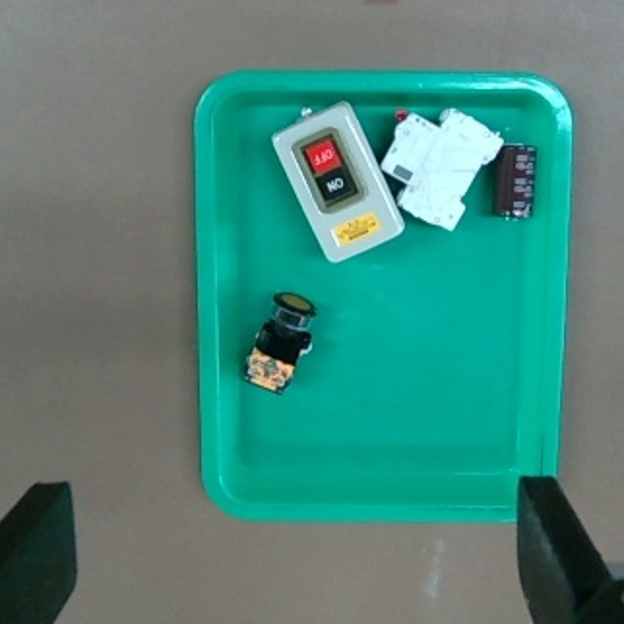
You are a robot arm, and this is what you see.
1. Which direction, left or right, aligns the end effector with the green tray near (415, 413)? Use a full sentence.
In this image, the green tray near (415, 413) sits on the gripper's right.
2. Does the TCP fall short of the green tray near (415, 413) after 0.2 metres along its heading? (Y/N)
Y.
